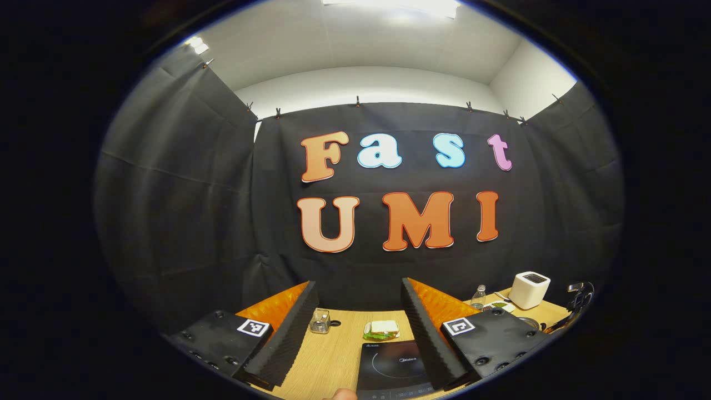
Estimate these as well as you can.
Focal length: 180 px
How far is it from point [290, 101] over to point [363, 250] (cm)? Approximately 212.5 cm.
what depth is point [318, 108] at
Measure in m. Approximately 1.006 m.
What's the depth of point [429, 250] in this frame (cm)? Approximately 74.9 cm.
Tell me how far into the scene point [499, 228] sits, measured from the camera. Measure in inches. Approximately 27.9 in.
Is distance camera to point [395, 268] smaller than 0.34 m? No.
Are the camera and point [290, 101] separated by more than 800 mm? Yes.
